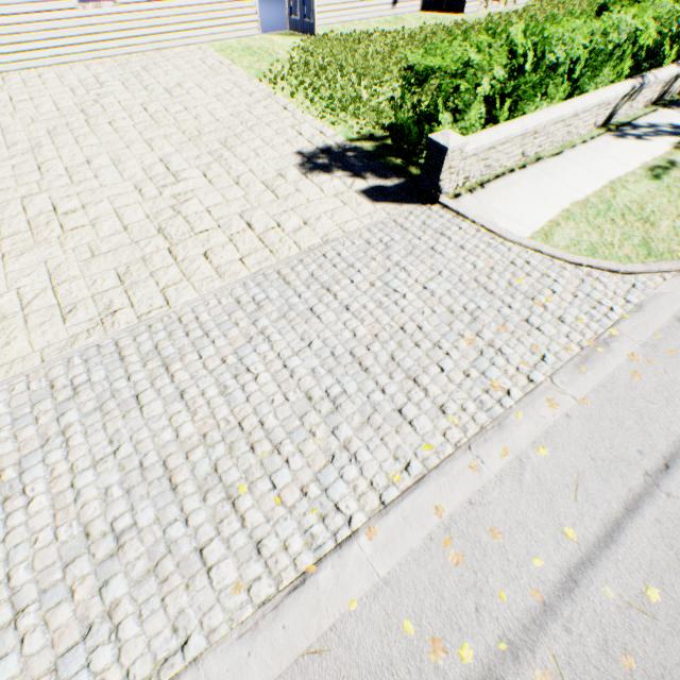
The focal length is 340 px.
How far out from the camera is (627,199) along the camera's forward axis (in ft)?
19.3

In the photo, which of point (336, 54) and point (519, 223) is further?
point (336, 54)

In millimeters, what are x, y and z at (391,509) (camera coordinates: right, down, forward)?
(450, 1479, 2967)

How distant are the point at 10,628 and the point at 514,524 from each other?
12.8 feet

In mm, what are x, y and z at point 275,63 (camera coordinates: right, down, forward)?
(-1829, -7874, 9672)

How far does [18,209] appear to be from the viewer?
5.33 metres

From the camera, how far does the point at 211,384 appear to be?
360 centimetres

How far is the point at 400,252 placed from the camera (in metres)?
4.97

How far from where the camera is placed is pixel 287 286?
14.8 ft

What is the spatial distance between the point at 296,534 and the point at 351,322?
2.31 metres

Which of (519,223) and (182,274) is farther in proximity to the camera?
(519,223)

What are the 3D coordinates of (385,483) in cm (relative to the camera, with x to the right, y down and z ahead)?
(41, 131, 308)

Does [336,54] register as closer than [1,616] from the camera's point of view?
No

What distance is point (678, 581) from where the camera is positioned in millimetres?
2727

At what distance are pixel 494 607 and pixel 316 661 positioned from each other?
1.38 meters

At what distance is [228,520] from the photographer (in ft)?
9.32

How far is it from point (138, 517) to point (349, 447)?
1.86 meters

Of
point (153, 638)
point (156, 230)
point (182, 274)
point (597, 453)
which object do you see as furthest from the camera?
point (156, 230)

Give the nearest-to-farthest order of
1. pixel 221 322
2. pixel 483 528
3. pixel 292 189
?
pixel 483 528 → pixel 221 322 → pixel 292 189

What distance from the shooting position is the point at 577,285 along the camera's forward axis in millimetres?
4664

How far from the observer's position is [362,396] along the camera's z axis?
3555 mm

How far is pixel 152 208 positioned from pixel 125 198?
59 cm

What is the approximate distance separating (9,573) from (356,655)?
8.78 feet
